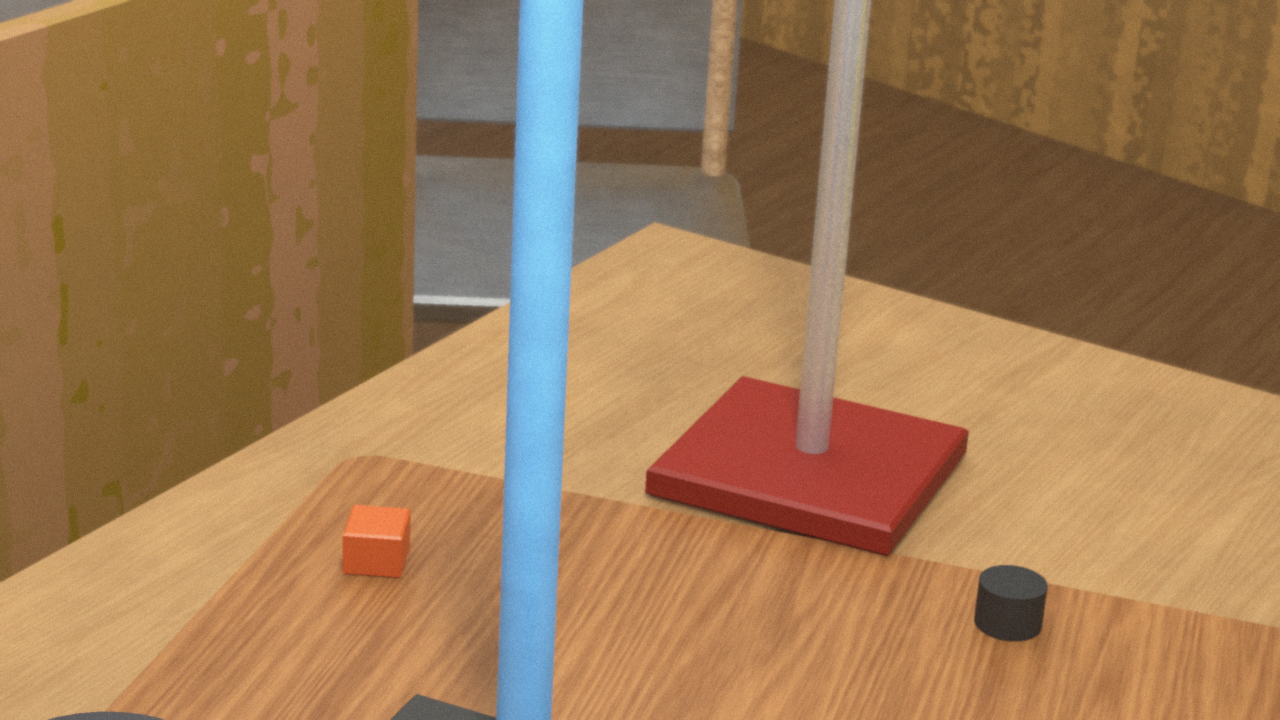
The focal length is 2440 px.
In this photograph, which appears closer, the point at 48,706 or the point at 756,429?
the point at 48,706

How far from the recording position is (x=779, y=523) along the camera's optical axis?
1057mm

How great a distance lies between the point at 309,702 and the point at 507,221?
5.822ft

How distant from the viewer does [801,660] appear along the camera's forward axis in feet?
3.158

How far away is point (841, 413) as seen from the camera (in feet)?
3.717

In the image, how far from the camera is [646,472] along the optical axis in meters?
1.075

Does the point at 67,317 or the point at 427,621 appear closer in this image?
the point at 427,621

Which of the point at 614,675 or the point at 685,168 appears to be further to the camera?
the point at 685,168

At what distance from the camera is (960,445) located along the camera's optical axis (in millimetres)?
1118

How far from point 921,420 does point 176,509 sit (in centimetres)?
34.1

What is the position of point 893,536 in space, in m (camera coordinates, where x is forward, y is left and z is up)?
(1.040, -0.108, -0.075)

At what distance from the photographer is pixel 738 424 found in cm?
111.7

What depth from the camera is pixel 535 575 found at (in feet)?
2.668

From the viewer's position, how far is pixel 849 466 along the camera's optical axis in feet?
3.558

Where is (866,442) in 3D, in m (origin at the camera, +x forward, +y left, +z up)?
(1.107, -0.103, -0.037)

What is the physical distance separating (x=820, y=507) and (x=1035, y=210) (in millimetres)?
3104

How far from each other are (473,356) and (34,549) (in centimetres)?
26.1
